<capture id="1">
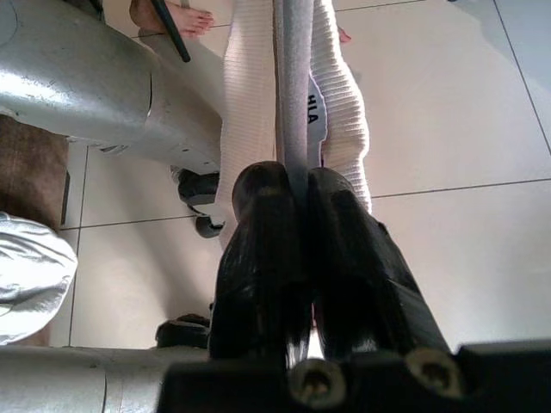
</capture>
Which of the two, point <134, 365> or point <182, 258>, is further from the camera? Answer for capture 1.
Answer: Point <182, 258>
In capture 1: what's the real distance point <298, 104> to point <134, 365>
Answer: About 27.3 cm
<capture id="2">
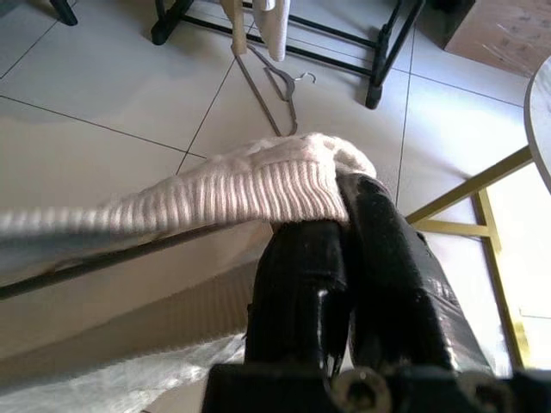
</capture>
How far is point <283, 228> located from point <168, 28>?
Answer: About 112.7 cm
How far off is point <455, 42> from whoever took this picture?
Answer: About 116.2 cm
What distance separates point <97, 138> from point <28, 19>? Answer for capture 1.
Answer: About 9.4 cm
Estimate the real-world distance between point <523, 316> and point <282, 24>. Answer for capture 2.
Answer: About 86.6 cm
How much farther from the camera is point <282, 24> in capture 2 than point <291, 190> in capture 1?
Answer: 67.9 cm
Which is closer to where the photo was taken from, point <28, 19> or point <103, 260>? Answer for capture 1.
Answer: Point <28, 19>
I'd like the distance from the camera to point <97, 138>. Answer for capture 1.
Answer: About 28.7 cm
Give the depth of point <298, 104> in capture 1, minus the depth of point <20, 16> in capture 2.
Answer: -93.4 cm
